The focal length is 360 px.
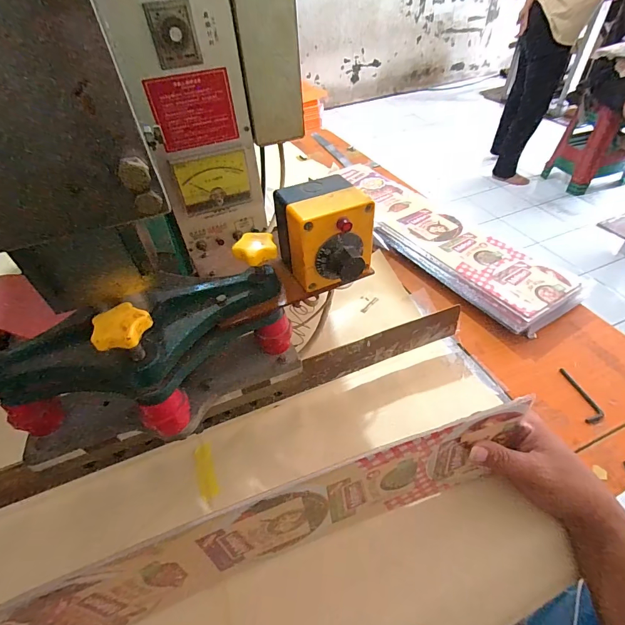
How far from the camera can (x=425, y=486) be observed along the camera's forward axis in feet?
1.187

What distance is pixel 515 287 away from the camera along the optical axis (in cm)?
54.4

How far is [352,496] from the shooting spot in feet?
1.081

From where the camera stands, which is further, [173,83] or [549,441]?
[173,83]

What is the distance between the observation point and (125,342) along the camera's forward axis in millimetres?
230

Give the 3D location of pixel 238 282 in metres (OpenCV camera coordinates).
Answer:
(-0.068, -0.027, 0.326)

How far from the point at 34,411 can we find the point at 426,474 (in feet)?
1.191

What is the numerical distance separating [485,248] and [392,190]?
26.1 cm

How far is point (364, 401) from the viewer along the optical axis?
1.502 ft

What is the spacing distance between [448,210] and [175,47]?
248.2cm

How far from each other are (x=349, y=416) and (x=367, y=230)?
0.781ft

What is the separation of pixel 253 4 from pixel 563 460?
0.569 m

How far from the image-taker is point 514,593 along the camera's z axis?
13.48 inches

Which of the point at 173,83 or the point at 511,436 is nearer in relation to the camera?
the point at 511,436

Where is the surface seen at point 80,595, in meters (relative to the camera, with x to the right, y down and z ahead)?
(-0.170, 0.208, 0.263)

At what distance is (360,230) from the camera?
12.38 inches

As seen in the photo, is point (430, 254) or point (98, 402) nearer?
point (98, 402)

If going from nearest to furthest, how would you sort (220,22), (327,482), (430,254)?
(327,482) < (220,22) < (430,254)

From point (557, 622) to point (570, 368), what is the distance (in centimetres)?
41.3

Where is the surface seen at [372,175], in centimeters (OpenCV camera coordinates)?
(14.2, -32.7, 85.1)

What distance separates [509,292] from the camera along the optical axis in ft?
1.755

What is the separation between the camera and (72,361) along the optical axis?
0.322m

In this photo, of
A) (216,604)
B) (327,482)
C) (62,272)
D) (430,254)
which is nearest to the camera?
(62,272)
